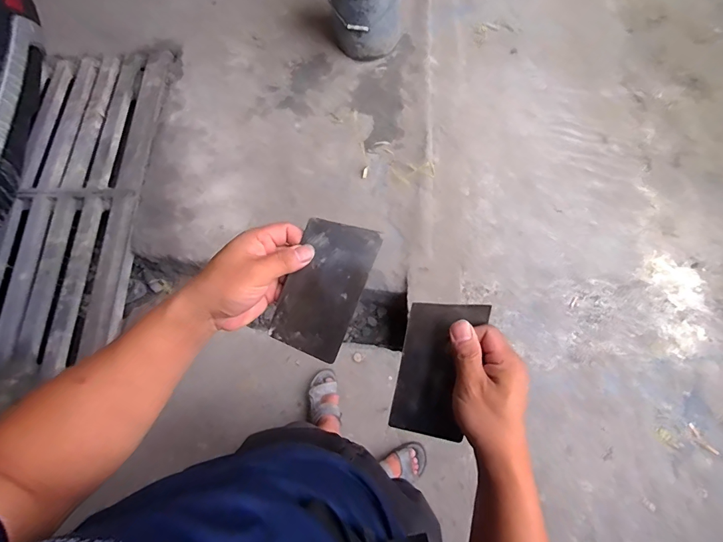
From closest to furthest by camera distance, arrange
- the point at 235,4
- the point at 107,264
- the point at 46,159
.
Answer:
the point at 107,264, the point at 46,159, the point at 235,4

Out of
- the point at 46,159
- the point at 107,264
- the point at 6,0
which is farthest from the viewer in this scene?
the point at 46,159

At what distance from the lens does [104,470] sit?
33.5cm

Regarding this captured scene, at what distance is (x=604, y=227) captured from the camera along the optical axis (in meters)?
1.594

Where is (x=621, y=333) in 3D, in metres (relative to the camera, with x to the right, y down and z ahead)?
(0.989, 0.236, 1.483)

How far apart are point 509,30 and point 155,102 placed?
1.689 meters

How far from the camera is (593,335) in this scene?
1.456 meters

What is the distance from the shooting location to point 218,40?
6.398 feet

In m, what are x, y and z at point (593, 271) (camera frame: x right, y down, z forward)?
(0.904, 0.001, 1.518)

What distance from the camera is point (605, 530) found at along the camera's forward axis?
1305 mm

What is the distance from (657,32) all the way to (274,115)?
77.29 inches

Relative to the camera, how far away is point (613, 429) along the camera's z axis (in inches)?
57.02

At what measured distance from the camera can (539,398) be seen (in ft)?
4.623

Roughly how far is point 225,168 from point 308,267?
5.007 ft

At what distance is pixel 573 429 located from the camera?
53.55 inches

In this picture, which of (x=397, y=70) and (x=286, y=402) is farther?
(x=397, y=70)

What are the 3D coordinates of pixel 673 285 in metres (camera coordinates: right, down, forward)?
(1.251, 0.057, 1.563)

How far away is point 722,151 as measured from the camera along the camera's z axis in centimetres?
175.0

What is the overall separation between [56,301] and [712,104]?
305.2cm

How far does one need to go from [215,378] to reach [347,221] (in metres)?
0.801

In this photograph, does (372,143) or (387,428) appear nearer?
(387,428)

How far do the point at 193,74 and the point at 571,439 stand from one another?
7.392ft

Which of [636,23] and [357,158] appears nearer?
[357,158]
